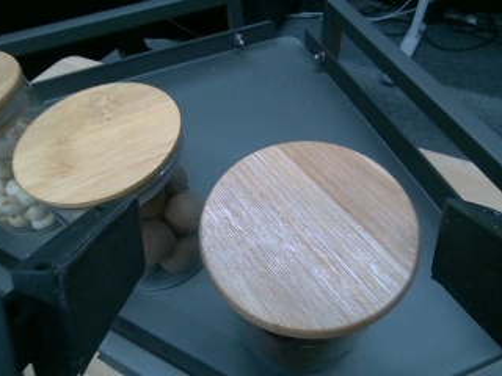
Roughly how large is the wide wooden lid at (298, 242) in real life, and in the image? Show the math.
True size ≈ 6.4 cm
Opposite edges: (212, 278), (408, 199)
Size in the image = √((408 − 212)² + (278 − 199)²) = 211 px
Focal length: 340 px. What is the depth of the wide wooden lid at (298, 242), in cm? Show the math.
Distance = focal length × true size / size in the image = 340 × 6.4 / 211 = 10.3 cm
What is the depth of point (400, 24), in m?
1.677
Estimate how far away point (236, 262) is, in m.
0.097
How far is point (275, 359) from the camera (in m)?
0.141
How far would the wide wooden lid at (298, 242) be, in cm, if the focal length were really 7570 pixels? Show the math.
Distance = focal length × true size / size in the image = 7570 × 6.4 / 211 = 229.6 cm
